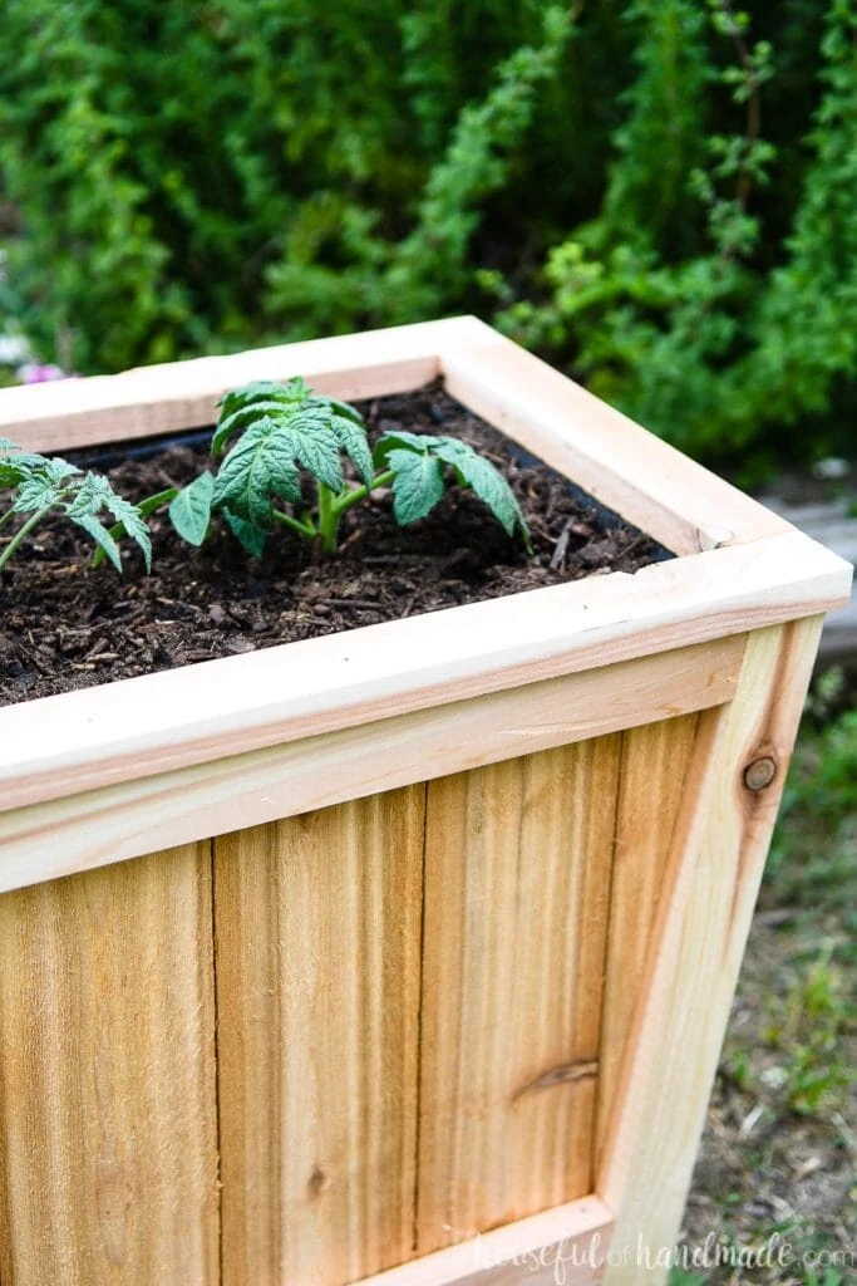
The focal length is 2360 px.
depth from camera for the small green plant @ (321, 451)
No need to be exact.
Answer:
150 cm
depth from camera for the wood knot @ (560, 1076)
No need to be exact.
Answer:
164 cm
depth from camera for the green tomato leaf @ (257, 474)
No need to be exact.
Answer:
150 cm
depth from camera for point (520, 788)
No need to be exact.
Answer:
150 cm
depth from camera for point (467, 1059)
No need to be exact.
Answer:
159 cm
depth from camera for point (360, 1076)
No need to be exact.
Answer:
155 cm
